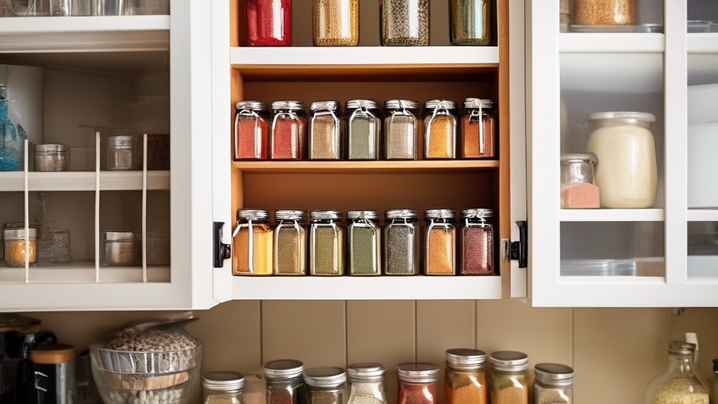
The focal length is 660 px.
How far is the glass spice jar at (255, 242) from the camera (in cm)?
133.5
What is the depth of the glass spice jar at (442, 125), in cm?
134.1
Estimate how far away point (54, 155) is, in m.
1.23
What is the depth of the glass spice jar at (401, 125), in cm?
133.6
